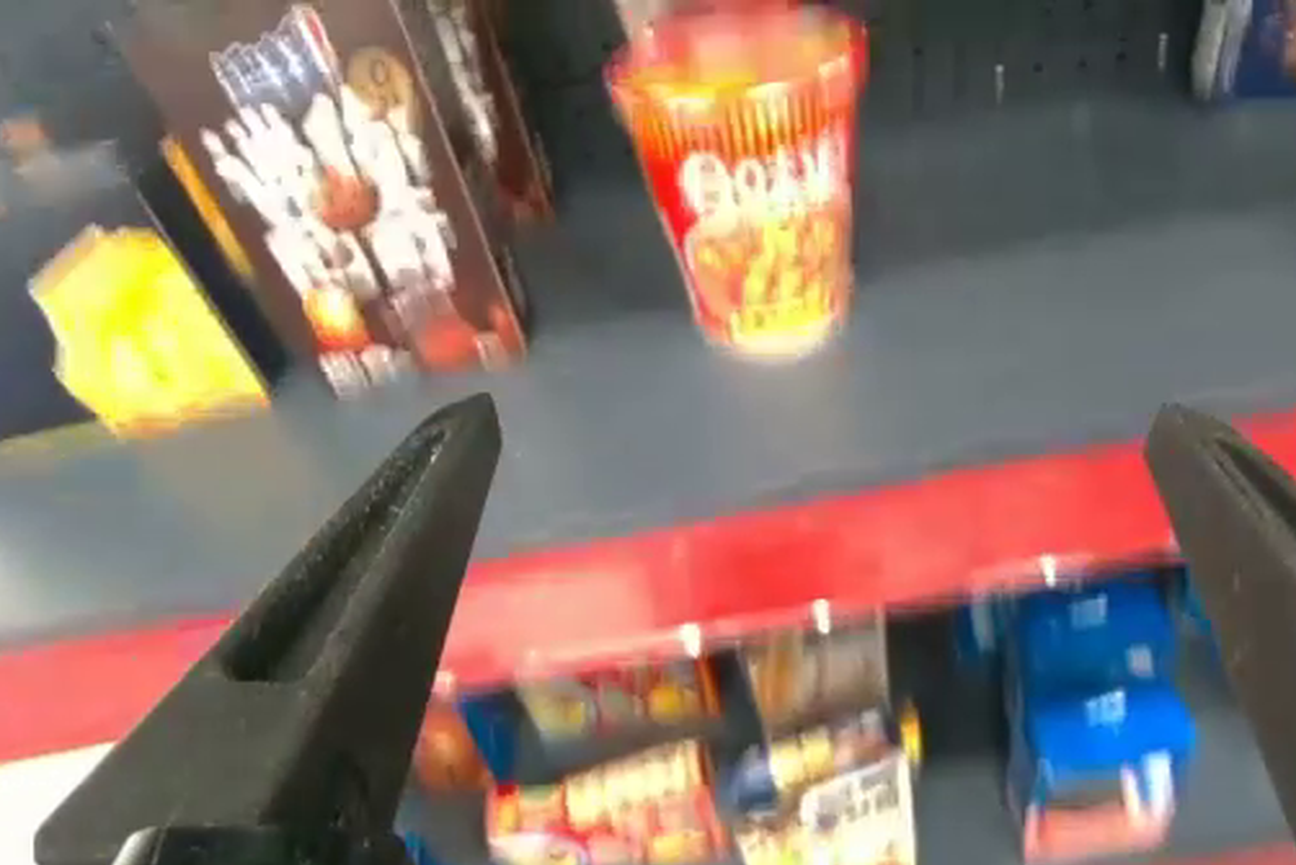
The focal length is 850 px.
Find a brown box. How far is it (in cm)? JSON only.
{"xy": [311, 120], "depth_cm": 28.4}
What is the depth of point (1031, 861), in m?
0.566
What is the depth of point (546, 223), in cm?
44.8
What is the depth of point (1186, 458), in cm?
10.9
